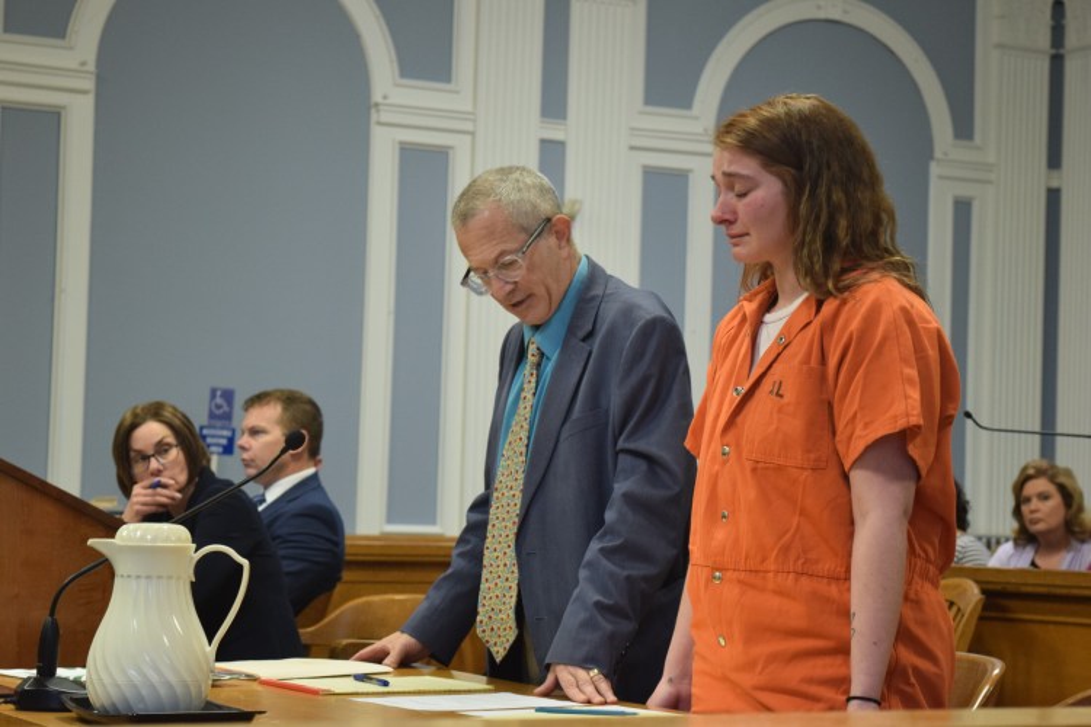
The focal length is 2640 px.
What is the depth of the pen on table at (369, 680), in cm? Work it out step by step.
Edges: (353, 676), (389, 684)
Physical span ≈ 5.5 cm
Span in the image = √((389 - 353)² + (684 - 676)²) = 37 px
Distance = focal length × physical span / span in the image = 2640 × 5.5 / 37 = 392.4 cm
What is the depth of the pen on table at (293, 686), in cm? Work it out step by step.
Edges: (258, 681), (327, 690)
Physical span ≈ 9.7 cm
Span in the image = √((327 - 258)² + (690 - 681)²) = 70 px
Distance = focal length × physical span / span in the image = 2640 × 9.7 / 70 = 365.8 cm
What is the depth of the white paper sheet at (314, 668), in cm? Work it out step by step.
Edges: (214, 668), (392, 669)
Physical span ≈ 27.9 cm
Span in the image = √((392 - 214)² + (669 - 668)²) = 178 px
Distance = focal length × physical span / span in the image = 2640 × 27.9 / 178 = 413.8 cm
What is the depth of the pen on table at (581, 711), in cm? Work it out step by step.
Edges: (534, 710), (640, 713)
Physical span ≈ 13.3 cm
Span in the image = √((640 - 534)² + (713 - 710)²) = 106 px
Distance = focal length × physical span / span in the image = 2640 × 13.3 / 106 = 331.2 cm
